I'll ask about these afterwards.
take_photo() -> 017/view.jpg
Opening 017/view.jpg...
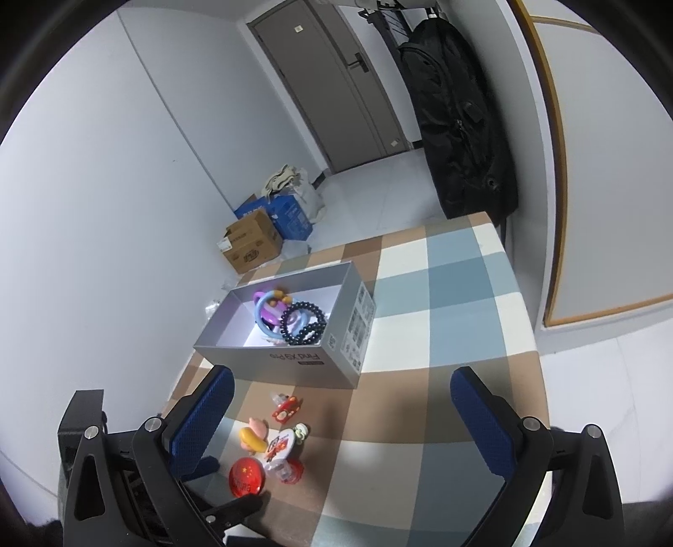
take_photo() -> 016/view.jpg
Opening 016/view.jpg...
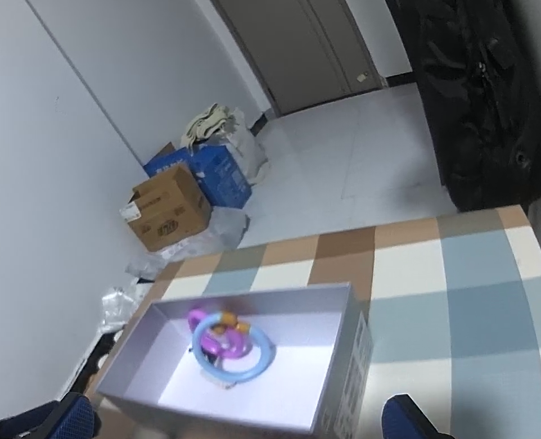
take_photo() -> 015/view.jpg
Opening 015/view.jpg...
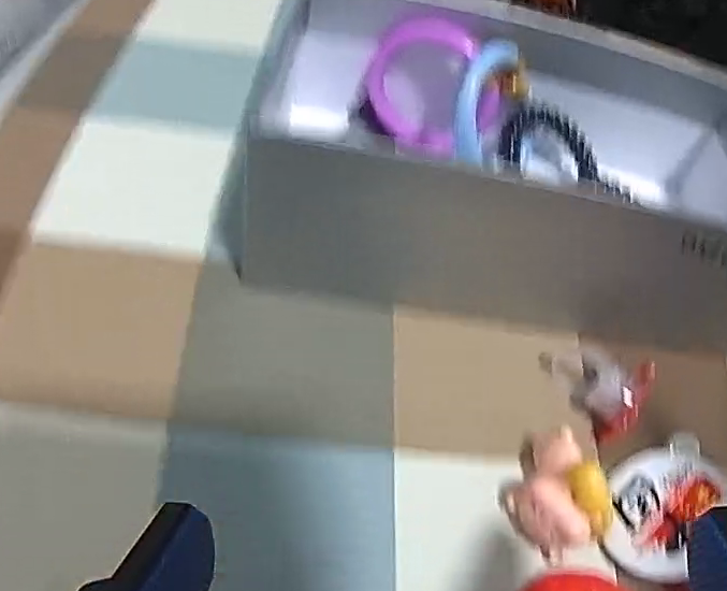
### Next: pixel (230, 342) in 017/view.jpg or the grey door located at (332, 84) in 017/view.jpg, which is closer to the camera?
Pixel (230, 342) in 017/view.jpg is closer.

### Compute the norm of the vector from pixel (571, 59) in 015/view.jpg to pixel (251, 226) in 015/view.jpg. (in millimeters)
That's roughly 142 mm.

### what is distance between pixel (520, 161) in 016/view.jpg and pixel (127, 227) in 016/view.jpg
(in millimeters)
1302 mm

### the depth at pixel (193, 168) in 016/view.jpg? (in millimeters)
Its depth is about 1365 mm.

